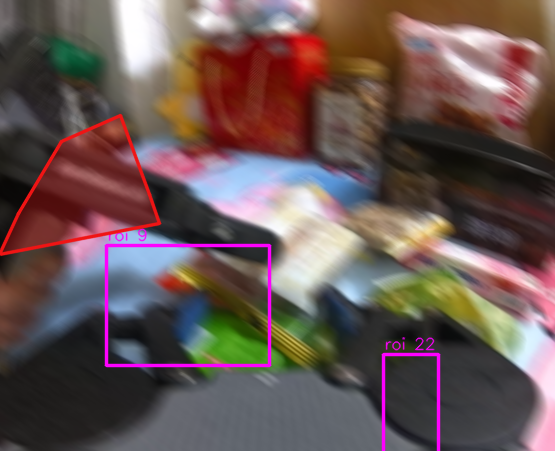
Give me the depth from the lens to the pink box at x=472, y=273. approx. 0.15 metres
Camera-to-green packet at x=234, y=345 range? approx. 0.13 metres
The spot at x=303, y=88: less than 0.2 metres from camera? nope
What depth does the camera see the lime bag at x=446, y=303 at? approx. 0.12 metres
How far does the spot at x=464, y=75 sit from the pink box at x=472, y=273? approx. 0.25 metres
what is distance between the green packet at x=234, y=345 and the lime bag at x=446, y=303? approx. 0.11 metres
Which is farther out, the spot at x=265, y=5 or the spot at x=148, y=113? the spot at x=148, y=113
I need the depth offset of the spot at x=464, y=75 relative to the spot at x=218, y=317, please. approx. 0.10 metres
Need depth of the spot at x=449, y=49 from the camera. approx. 0.25 metres
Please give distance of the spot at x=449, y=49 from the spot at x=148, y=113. approx. 0.68 metres
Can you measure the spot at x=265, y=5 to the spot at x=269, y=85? approx. 0.12 metres
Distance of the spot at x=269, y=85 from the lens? approx. 0.36 metres
